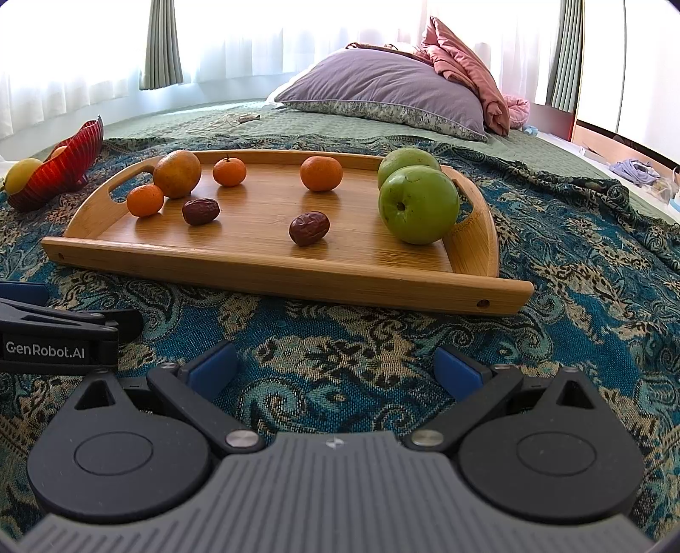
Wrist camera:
**Question:** I want to know how far the point at (x=542, y=373) is from the camera.
A) 29.6 centimeters B) 20.1 centimeters C) 9.2 centimeters D) 13.6 centimeters
**Answer:** D

**Question:** dist the point at (x=447, y=369) to the point at (x=606, y=296)?
A) 72.2 centimeters B) 19.0 centimeters C) 37.0 centimeters D) 9.7 centimeters
**Answer:** B

**Question:** When you look at this photo, can you tell me which of the two, the point at (x=447, y=369) or the point at (x=153, y=107), is positioned farther away from the camera that took it?
A) the point at (x=153, y=107) B) the point at (x=447, y=369)
**Answer:** A

**Question:** Please verify whether the lens is less than 60 centimeters from the point at (x=461, y=84).
A) Yes B) No
**Answer:** B

**Question:** Give me the depth of the point at (x=504, y=269).
A) 48.2 centimeters B) 32.2 centimeters C) 21.5 centimeters D) 14.3 centimeters
**Answer:** C

**Question:** Which one is more in the foreground, the point at (x=572, y=130) or the point at (x=606, y=296)?
A) the point at (x=606, y=296) B) the point at (x=572, y=130)
**Answer:** A

**Question:** How far would I have to move to get from the point at (x=572, y=130) to the point at (x=542, y=373) in a straight line?
A) 177.3 centimeters B) 329.8 centimeters
**Answer:** A

